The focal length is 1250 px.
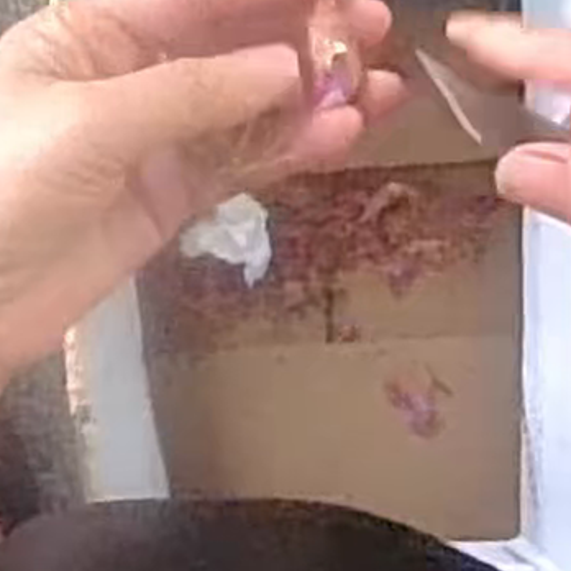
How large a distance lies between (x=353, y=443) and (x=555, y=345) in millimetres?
170

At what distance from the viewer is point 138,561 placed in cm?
44.9

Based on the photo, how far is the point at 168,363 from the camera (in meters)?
0.78

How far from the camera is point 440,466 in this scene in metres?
0.83

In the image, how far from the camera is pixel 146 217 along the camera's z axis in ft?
1.12

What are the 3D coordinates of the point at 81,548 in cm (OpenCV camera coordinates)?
(-7.2, 9.2, 44.0)

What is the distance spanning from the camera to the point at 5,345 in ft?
1.04

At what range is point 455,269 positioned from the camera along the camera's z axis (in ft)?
2.66

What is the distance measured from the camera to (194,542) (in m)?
0.46

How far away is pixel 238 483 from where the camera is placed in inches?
31.70

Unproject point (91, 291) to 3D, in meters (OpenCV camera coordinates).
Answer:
(-0.052, 0.002, 0.332)

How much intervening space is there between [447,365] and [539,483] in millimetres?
108

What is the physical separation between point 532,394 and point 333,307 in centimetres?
13.7

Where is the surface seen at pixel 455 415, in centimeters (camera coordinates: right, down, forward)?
(10.8, 8.3, 82.4)

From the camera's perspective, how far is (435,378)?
821 mm
